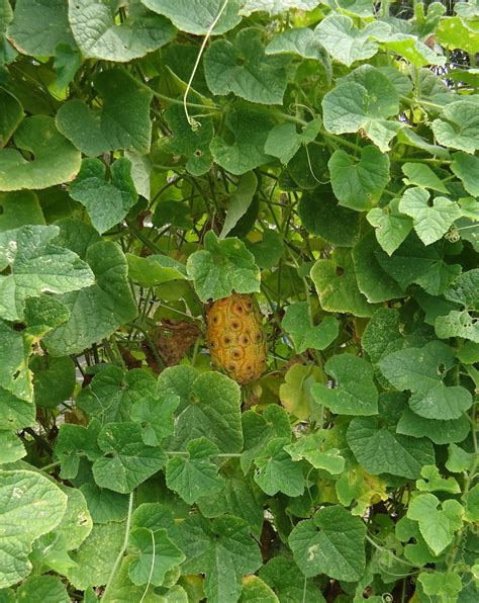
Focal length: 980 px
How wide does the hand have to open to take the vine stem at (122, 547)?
4mm.
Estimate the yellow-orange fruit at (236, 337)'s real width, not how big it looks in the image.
67mm.
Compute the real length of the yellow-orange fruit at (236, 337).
103mm.
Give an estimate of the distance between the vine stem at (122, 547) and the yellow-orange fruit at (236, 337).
273mm.
